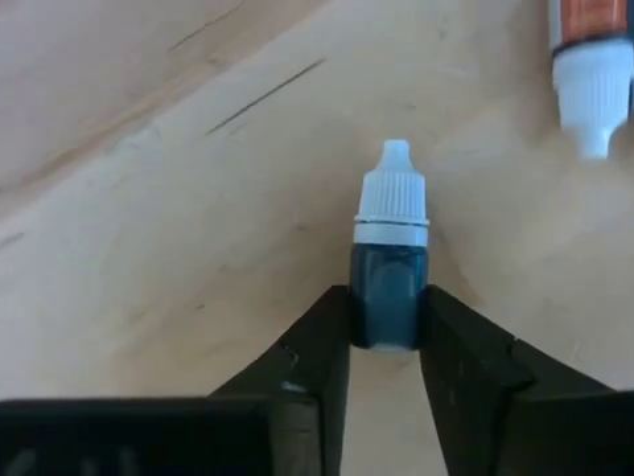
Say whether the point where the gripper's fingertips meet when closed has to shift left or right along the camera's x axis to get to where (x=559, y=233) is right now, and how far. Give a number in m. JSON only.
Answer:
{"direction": "right", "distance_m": 0.044}

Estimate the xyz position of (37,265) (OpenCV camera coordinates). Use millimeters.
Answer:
(-70, 7, 113)

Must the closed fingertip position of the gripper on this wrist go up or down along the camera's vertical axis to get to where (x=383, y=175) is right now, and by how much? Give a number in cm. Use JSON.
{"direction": "up", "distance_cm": 3.2}

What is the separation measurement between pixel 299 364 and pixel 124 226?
67 mm

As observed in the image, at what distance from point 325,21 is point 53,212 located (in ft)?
0.275

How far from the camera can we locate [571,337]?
0.108 m

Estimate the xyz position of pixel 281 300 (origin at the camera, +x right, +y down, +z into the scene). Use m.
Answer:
(-0.009, 0.016, 0.111)

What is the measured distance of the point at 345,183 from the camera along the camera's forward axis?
0.110 meters

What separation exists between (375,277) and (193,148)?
5.7 centimetres

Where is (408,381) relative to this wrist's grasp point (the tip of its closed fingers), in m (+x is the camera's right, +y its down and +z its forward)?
(0.005, 0.019, 0.002)

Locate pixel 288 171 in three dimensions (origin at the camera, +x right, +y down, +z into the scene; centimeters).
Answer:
(-0.7, -1.7, 11.0)

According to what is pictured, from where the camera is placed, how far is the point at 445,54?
10.8 centimetres

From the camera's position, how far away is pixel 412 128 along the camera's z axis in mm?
109

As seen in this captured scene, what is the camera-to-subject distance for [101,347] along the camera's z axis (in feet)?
0.369

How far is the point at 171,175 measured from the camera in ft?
0.365

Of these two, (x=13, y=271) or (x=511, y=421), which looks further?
(x=13, y=271)

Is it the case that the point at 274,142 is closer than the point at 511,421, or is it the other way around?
the point at 511,421

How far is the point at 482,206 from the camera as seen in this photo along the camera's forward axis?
0.356 ft

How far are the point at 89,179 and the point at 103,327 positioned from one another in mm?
37

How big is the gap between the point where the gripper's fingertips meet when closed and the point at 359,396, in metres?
0.024

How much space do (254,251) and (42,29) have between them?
0.076 metres

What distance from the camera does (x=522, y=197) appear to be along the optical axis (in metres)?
0.108

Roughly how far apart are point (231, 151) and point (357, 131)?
1.27 inches

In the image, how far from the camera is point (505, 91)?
108 millimetres

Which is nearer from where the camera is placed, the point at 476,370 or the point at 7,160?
the point at 476,370
